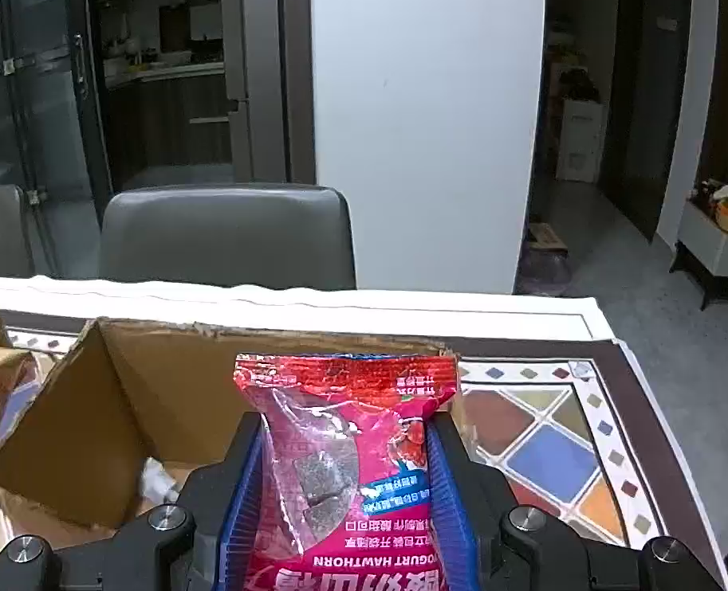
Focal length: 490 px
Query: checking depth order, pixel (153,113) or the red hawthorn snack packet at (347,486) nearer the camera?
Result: The red hawthorn snack packet at (347,486)
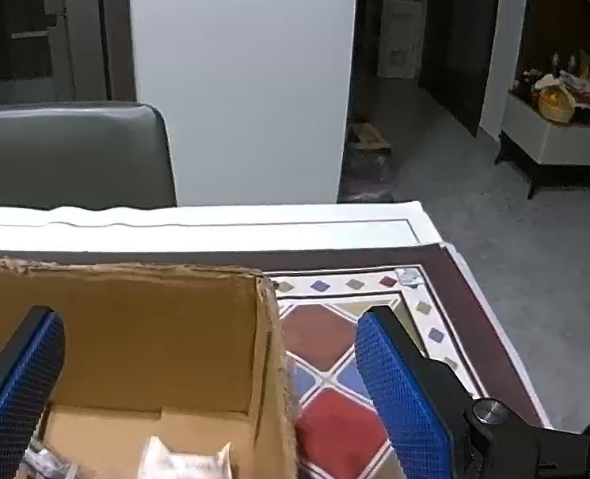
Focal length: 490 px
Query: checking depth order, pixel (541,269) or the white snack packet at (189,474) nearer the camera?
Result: The white snack packet at (189,474)
